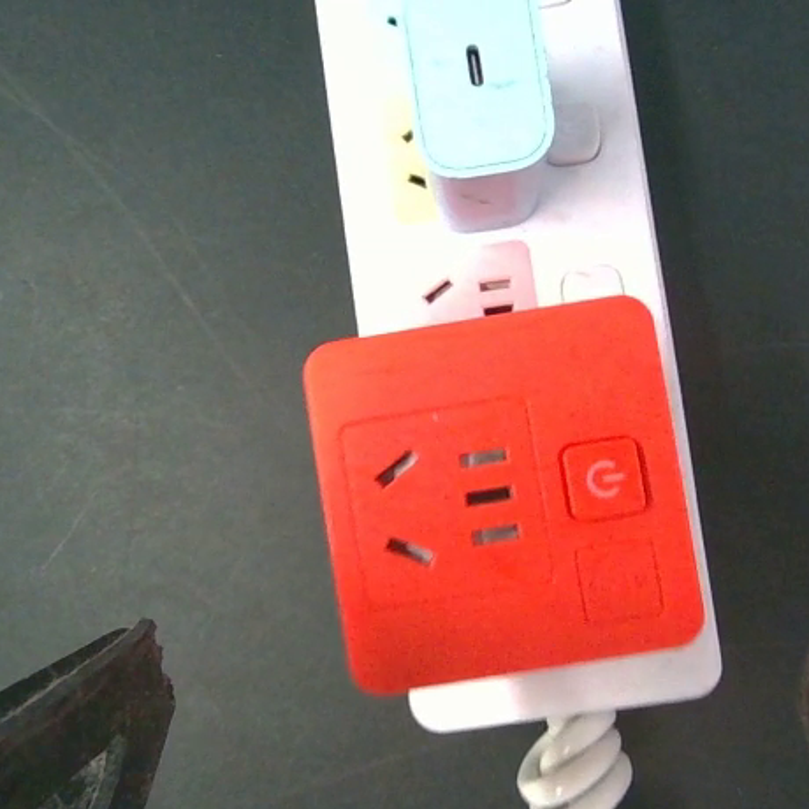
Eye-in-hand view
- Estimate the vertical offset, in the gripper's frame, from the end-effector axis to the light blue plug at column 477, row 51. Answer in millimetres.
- Move 79 millimetres up.
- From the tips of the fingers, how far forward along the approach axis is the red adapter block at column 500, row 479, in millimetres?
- I'd say 24 millimetres.
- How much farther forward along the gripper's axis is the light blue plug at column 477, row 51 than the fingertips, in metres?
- It's 0.077 metres.
